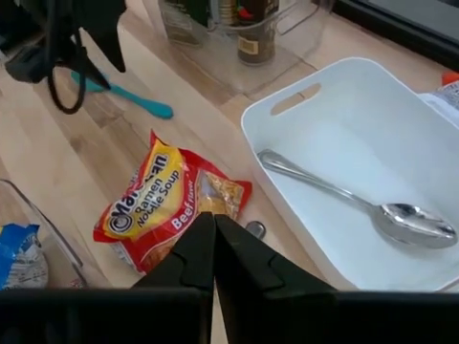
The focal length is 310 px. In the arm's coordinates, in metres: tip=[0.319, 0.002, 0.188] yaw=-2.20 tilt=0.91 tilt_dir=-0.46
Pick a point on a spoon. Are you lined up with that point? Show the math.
Spoon: at (358, 199)
Spot straight below the gripper: (244, 305)
Offset right in the picture ≈ 0.117 m
Offset up in the picture ≈ 0.094 m
Picture right, in the arm's axes = (cos(yaw), sin(yaw)) = (cos(-2.20), sin(-2.20)) = (-0.589, -0.808)
Picture up, in the arm's axes = (-sin(yaw), cos(yaw)) = (0.808, -0.589)
Move = offset right × picture right + offset up × picture up = 0.117 × (-0.589, -0.808) + 0.094 × (0.808, -0.589) = (0.007, -0.150) m
Target = tip + move = (0.319, 0.002) + (0.007, -0.150) = (0.326, -0.148) m
Length of the move = √(0.007² + (-0.150)²) = 0.150 m
Lined up (within 0.02 m)? 0.150 ≥ 0.02, so no
